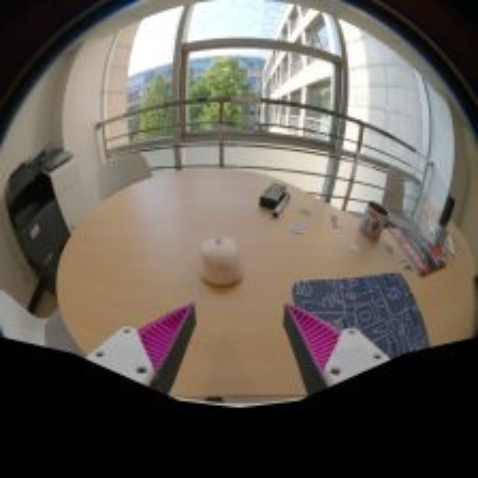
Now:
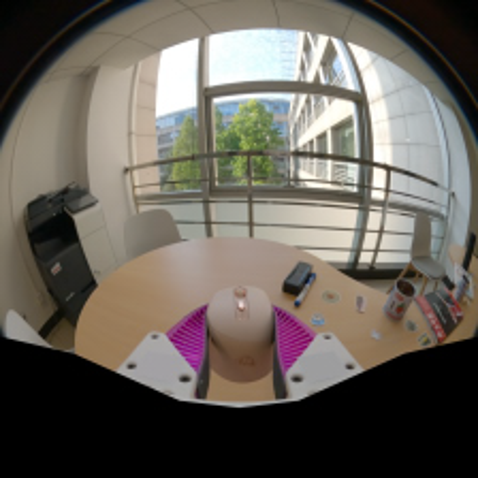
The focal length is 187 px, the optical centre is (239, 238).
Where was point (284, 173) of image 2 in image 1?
[256, 119]
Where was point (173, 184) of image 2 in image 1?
[144, 133]
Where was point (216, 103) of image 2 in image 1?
[192, 57]
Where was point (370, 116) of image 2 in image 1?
[348, 79]
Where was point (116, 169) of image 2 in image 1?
[88, 126]
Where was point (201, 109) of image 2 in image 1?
[177, 62]
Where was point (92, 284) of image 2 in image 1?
[68, 237]
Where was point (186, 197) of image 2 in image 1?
[157, 144]
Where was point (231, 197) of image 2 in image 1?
[202, 141]
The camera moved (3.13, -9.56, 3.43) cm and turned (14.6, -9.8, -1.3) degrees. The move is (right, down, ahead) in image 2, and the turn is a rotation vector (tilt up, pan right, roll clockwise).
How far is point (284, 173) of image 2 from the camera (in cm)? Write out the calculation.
Match in image 1: (256, 119)
Lens distortion: too large to triangulate
Depth ≈ 153.2 cm
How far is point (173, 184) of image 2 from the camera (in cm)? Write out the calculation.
Match in image 1: (144, 133)
Lens distortion: too large to triangulate
Depth ≈ 181.6 cm
